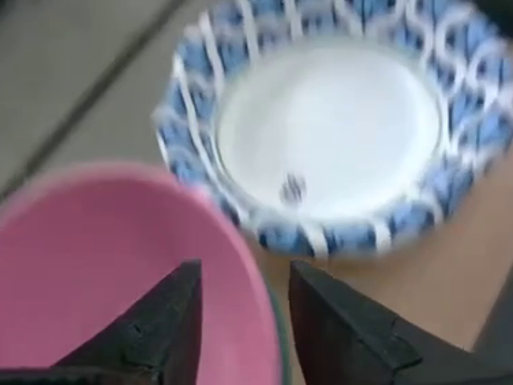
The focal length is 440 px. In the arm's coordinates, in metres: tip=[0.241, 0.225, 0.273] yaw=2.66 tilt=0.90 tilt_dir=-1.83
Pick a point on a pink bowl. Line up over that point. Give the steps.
Pink bowl: at (86, 291)
Going straight down, the gripper lands at: (277, 331)
Gap right in the picture ≈ -0.090 m
Gap up in the picture ≈ 0.028 m
Picture right, in the arm's axes = (cos(yaw), sin(yaw)) = (cos(2.66), sin(2.66)) = (-0.886, 0.463)
Picture up, in the arm's axes = (-sin(yaw), cos(yaw)) = (-0.463, -0.886)
Move = gap right × picture right + gap up × picture up = -0.090 × (-0.886, 0.463) + 0.028 × (-0.463, -0.886) = (0.067, -0.066) m
Goal = tip + move = (0.241, 0.225) + (0.067, -0.066) = (0.308, 0.159) m
Distance to move = √(0.067² + (-0.066)²) = 0.094 m
Lined up already (within 0.02 m)? 0.094 ≥ 0.02, so no
